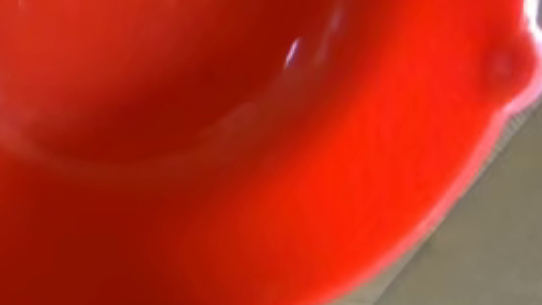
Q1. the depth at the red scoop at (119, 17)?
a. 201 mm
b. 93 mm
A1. b. 93 mm

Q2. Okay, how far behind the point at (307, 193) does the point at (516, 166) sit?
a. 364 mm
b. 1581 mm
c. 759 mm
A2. c. 759 mm

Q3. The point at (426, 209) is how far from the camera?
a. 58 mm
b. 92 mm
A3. b. 92 mm

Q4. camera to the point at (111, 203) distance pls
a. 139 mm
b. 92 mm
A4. b. 92 mm

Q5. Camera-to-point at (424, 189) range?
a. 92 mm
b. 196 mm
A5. a. 92 mm

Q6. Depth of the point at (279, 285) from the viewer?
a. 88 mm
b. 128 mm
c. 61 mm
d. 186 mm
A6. a. 88 mm

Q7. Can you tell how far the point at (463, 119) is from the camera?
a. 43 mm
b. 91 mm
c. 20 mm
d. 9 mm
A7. b. 91 mm

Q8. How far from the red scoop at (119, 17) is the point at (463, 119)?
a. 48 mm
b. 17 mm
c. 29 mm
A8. a. 48 mm

